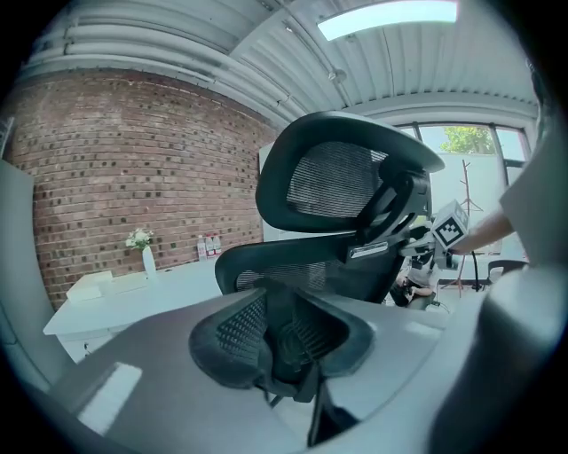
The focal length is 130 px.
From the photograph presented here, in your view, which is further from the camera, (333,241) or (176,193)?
(176,193)

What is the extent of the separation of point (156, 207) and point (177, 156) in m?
0.457

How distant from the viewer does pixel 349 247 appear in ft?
0.638

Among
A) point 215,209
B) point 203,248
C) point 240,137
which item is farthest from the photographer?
point 240,137

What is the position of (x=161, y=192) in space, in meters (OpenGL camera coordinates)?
(-0.928, 0.245, -0.827)

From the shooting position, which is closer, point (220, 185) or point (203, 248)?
point (203, 248)

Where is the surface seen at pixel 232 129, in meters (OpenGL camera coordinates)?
(-0.539, 1.060, -1.272)

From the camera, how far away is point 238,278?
0.683 ft

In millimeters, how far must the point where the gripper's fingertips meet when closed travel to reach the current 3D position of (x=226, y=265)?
134

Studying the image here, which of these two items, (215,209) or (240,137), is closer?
(215,209)

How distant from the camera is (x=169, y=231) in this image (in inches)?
34.83

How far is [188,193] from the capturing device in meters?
0.994

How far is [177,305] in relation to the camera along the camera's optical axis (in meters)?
0.463

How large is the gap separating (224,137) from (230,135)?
3.29 inches

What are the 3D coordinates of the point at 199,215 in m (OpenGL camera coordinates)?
(-0.721, 0.073, -1.074)

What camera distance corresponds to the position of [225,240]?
4.189 feet

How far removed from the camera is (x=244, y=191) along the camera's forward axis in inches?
56.63

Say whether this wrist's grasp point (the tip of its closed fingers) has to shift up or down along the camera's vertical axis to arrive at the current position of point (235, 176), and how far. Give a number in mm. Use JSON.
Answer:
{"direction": "up", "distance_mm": 570}

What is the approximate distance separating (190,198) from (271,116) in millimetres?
1616

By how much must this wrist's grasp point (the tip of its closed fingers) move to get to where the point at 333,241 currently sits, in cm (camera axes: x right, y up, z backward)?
(7.1, 2.7, -8.6)

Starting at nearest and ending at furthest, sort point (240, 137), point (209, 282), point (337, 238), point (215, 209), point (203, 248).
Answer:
point (337, 238), point (209, 282), point (203, 248), point (215, 209), point (240, 137)

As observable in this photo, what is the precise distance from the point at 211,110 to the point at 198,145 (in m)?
0.474

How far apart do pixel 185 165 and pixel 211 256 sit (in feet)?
2.729

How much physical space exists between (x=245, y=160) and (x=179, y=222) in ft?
3.167

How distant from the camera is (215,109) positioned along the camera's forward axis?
107.9 centimetres

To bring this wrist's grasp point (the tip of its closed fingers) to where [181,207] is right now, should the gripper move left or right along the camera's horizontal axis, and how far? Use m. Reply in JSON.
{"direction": "left", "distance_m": 0.829}

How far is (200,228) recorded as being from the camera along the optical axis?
1.081 meters
